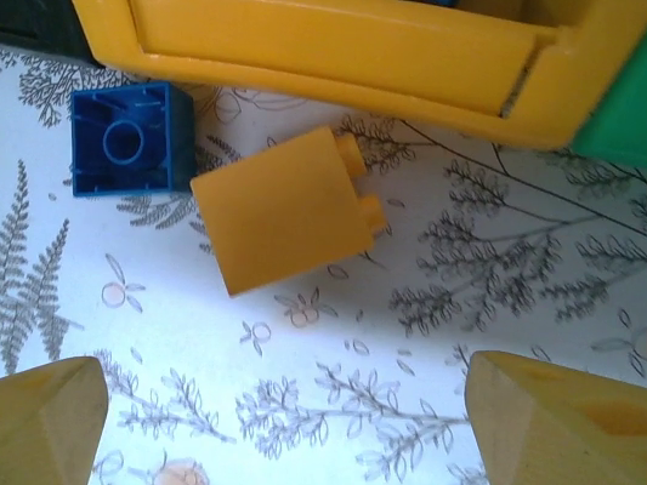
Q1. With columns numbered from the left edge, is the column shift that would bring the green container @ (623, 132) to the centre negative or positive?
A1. negative

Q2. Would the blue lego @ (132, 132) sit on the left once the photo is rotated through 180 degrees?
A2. no

